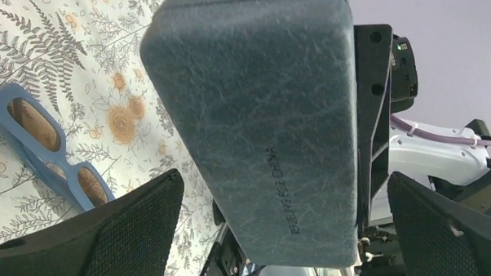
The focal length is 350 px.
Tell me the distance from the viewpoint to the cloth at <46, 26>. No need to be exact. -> 34 centimetres.
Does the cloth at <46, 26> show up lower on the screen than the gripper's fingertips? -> No.
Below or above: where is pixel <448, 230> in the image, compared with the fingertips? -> Below.
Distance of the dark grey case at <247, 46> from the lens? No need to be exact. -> 10 centimetres.
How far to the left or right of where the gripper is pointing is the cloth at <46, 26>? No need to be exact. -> Left by 24 centimetres.
